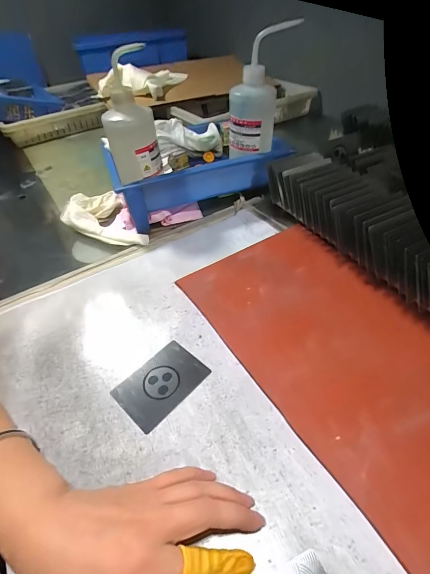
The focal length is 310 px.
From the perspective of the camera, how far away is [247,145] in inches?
20.15

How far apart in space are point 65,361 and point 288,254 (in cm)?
31.5

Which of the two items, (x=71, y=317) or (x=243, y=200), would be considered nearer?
(x=71, y=317)

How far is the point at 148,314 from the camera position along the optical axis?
15.55 inches

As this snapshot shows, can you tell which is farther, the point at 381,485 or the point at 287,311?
the point at 287,311

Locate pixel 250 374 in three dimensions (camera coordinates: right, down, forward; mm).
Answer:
(37, 91, 325)

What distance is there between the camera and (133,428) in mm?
293

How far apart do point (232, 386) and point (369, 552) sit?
15.8 cm

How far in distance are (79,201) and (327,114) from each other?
854mm

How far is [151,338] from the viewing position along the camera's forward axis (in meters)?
0.368

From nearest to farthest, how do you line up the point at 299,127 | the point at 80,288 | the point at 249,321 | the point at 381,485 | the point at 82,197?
the point at 381,485 → the point at 249,321 → the point at 80,288 → the point at 82,197 → the point at 299,127

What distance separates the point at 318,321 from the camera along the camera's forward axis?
357mm

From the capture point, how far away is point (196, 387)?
1.046ft

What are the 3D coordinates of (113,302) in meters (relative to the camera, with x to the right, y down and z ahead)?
(-0.133, 0.020, 0.413)

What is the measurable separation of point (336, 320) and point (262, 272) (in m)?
0.116

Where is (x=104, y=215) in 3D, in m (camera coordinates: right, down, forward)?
(-0.202, -0.130, 0.573)

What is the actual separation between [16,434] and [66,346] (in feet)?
0.424

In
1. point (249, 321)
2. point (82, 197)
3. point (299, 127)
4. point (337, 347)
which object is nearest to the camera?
point (337, 347)

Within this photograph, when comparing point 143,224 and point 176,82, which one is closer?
point 143,224

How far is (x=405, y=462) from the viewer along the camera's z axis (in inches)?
9.86

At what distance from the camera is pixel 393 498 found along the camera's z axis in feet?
0.773

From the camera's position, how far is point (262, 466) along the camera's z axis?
0.864ft

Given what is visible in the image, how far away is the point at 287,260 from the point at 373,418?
223 millimetres
